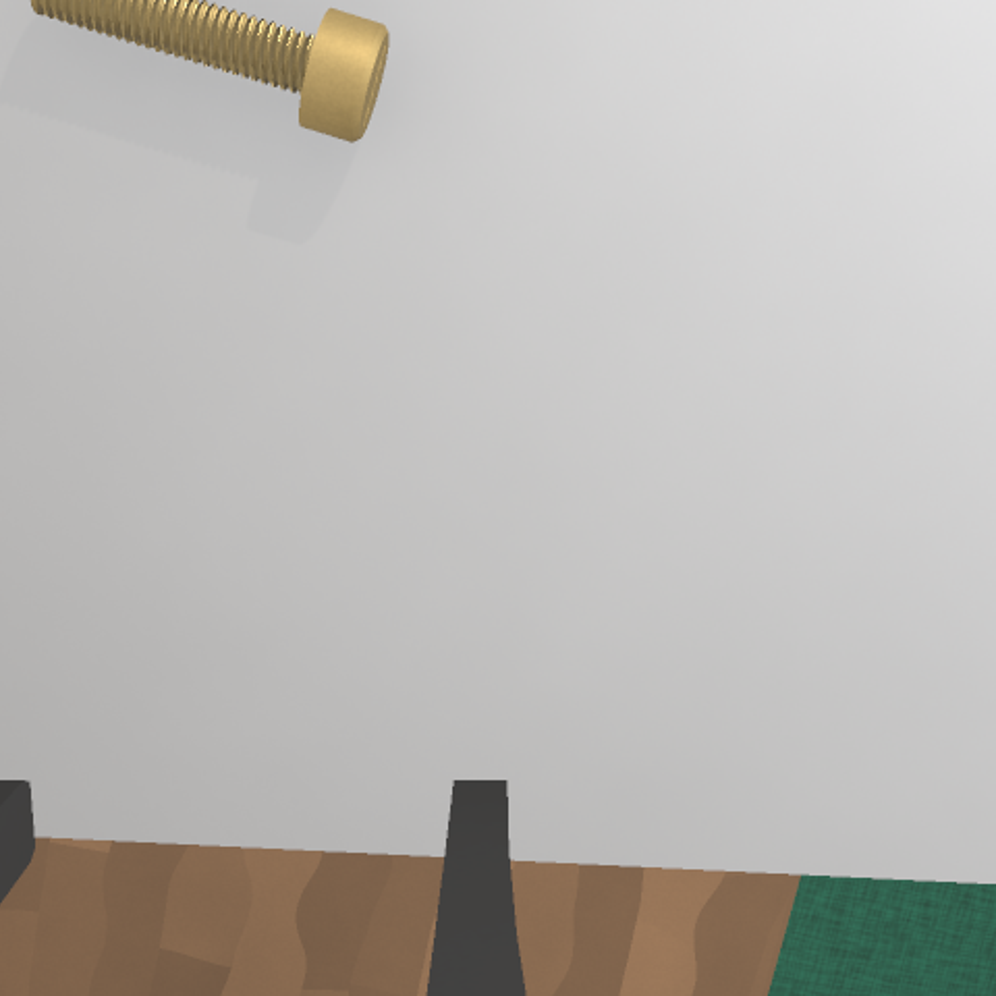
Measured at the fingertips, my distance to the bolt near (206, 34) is 161 millimetres.
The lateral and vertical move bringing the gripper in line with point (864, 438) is 104 millimetres to the right and 20 millimetres up.
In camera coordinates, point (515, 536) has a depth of 294 millimetres.
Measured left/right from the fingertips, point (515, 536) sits 31 millimetres to the right.
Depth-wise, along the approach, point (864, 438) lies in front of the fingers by 143 millimetres.
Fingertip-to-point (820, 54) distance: 194 millimetres.
